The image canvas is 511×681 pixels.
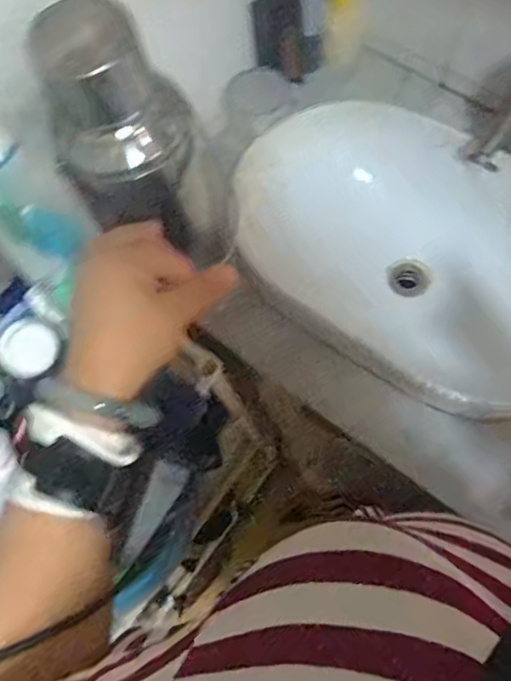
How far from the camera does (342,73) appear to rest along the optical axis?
1082 mm

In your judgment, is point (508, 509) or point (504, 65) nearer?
point (508, 509)

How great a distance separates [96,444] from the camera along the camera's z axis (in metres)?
0.349

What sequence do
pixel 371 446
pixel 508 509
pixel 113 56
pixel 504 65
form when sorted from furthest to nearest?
pixel 504 65 → pixel 371 446 → pixel 508 509 → pixel 113 56

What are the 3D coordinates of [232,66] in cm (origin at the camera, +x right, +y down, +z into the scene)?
(-3.5, -42.4, 89.9)

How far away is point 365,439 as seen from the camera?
77.6cm

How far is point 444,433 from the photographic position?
0.741 m

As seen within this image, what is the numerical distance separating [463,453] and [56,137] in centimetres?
59.6

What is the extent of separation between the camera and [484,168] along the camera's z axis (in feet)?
2.889

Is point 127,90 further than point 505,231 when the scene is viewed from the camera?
No

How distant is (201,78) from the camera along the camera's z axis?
2.775ft

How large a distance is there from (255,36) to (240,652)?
87.9 centimetres

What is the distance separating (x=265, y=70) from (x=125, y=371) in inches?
27.05

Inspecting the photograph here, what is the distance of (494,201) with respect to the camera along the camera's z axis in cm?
89.1

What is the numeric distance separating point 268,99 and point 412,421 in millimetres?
552

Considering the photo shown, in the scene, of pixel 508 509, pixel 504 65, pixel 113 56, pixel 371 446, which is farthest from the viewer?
pixel 504 65

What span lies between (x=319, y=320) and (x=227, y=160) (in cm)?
35.7

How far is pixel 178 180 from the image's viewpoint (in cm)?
67.3

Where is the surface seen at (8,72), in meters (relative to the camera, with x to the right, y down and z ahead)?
(-0.225, -0.245, 0.543)

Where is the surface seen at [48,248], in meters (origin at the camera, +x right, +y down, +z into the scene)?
(-0.194, -0.087, 0.560)

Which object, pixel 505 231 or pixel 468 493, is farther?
pixel 505 231

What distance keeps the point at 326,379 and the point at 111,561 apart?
1.569 feet

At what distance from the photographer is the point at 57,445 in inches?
13.89
